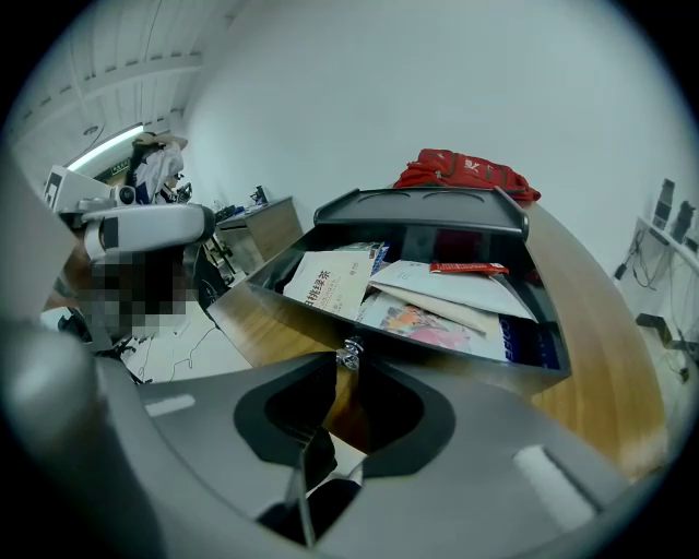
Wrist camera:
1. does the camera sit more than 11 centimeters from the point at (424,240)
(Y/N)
Y
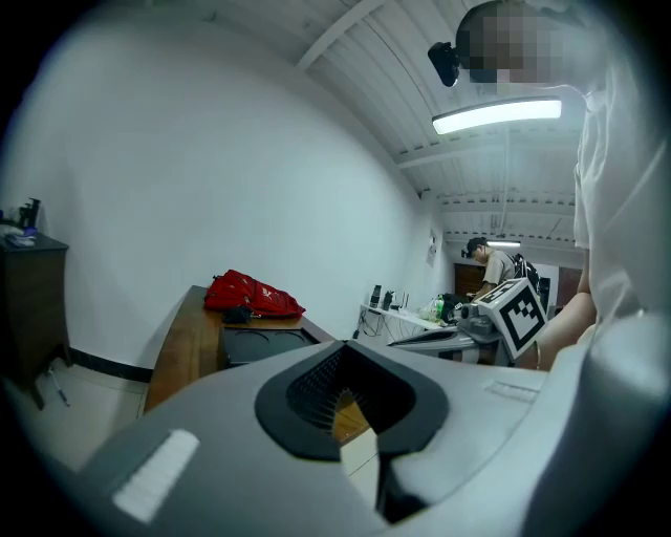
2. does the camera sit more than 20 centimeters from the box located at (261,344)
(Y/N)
Y
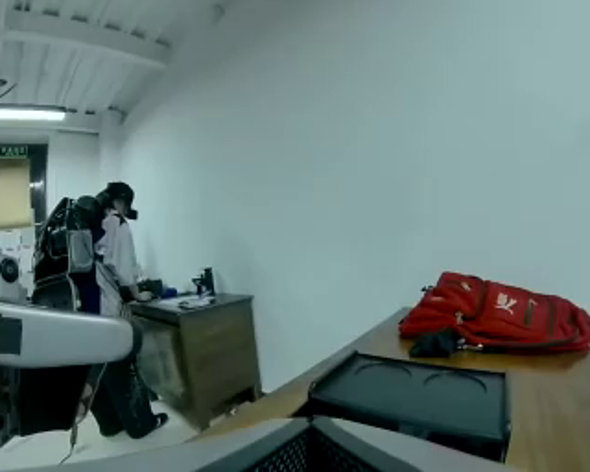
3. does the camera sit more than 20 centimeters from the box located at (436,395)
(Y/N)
Y
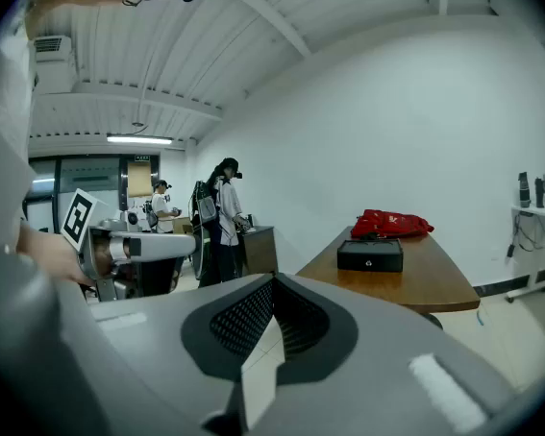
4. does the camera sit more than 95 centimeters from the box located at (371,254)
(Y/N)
N
